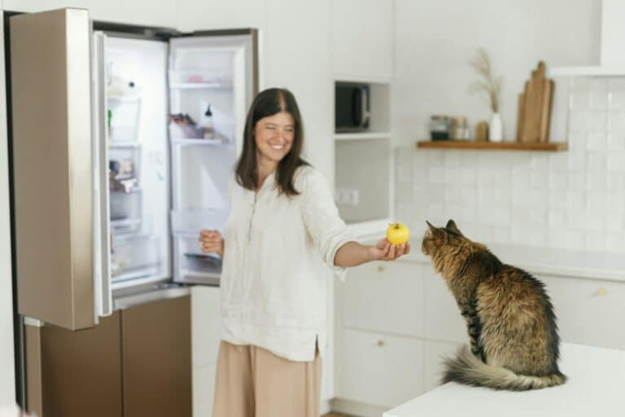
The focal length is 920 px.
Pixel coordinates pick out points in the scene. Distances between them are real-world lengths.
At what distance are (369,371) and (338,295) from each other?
0.40 metres

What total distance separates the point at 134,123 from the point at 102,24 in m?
0.44

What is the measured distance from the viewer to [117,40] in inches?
134

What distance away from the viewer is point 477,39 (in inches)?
179

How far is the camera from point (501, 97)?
14.7ft

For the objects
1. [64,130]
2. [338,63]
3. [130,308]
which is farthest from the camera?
[338,63]

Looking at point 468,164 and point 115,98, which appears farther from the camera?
point 468,164

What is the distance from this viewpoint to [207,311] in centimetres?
378

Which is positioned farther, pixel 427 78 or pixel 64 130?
pixel 427 78

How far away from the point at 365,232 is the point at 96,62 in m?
2.21

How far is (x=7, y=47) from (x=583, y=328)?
2.49 metres

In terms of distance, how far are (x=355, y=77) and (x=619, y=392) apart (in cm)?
264

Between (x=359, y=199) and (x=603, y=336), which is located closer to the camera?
(x=603, y=336)

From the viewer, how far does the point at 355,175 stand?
16.3ft

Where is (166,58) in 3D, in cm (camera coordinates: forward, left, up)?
(359, 57, 58)

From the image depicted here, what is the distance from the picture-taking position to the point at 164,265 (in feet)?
12.2

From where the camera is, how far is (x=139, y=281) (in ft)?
11.8

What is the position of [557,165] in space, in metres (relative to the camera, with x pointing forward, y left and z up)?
(4.35, -1.15, 0.20)

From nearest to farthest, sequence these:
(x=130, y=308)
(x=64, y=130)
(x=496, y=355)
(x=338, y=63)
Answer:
(x=496, y=355)
(x=64, y=130)
(x=130, y=308)
(x=338, y=63)

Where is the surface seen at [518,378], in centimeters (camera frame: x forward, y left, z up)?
(211, -47, -39)

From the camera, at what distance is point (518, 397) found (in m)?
2.07

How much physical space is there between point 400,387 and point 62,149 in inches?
87.1

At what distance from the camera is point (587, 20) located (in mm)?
4203
